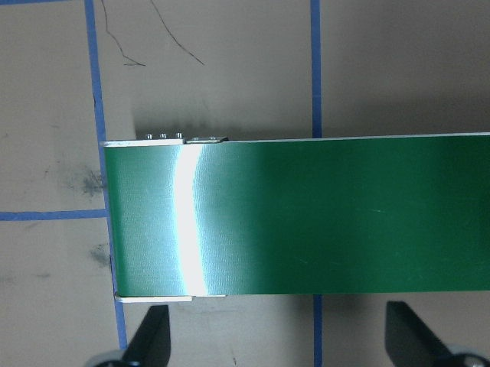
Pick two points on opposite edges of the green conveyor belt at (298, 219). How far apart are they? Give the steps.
Actual span ≈ 14.8 cm
Edges: (297, 142), (300, 293)
Apparent span = √((300 - 297)² + (293 - 142)²) = 151 px
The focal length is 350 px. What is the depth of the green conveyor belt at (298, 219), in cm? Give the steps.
Depth = focal length · actual span / apparent span = 350 · 14.8 / 151 = 34.3 cm
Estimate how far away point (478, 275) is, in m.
0.342
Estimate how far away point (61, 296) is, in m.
0.437
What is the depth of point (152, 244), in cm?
34.8
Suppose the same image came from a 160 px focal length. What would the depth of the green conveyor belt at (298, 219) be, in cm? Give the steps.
Depth = focal length · actual span / apparent span = 160 · 14.8 / 151 = 15.7 cm
